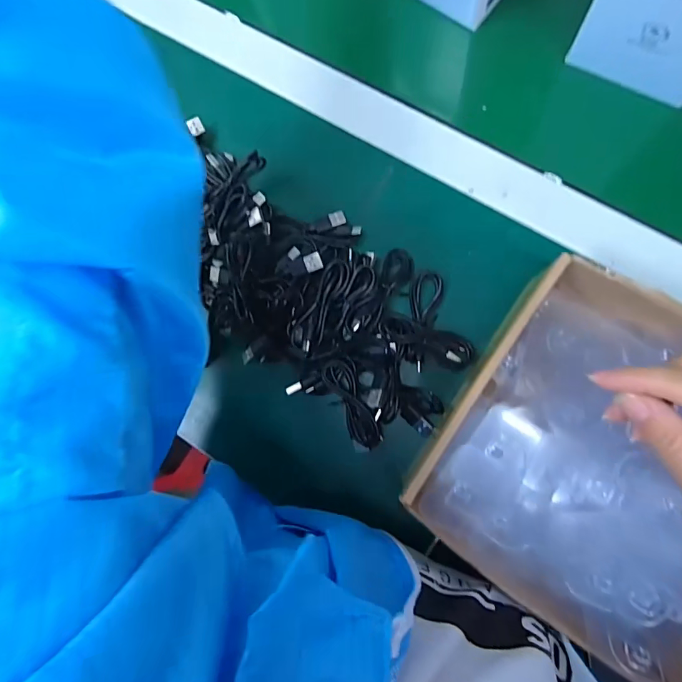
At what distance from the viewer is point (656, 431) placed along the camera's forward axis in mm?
216

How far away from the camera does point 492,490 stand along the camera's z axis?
282 mm

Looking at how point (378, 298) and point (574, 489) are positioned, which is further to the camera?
point (378, 298)

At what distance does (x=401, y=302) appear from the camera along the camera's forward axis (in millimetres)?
354

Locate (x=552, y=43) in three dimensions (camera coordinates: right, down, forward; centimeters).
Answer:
(19.5, -27.4, 40.8)

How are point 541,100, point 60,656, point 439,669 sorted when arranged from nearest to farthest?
1. point 60,656
2. point 439,669
3. point 541,100

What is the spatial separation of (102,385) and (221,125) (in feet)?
1.011

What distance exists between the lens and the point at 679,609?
0.261 metres

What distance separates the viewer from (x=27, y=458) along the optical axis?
0.140 metres

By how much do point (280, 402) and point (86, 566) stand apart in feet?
0.755

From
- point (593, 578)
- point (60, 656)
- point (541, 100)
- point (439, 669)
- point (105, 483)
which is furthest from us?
point (541, 100)

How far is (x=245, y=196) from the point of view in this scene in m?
0.356

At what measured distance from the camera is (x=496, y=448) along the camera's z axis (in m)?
0.282

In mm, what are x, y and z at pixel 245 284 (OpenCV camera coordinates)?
(-76, -45, 351)

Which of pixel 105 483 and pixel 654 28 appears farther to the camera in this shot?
pixel 654 28

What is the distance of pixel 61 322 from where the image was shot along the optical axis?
159 millimetres

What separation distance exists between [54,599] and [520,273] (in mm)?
332

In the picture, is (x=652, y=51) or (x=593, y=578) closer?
(x=593, y=578)

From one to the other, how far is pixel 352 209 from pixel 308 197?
4.1cm

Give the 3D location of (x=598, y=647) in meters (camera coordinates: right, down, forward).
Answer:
(0.153, 0.182, 0.262)

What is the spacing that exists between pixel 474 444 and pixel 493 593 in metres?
0.091

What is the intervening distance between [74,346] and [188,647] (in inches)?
4.30

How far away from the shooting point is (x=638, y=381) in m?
0.211
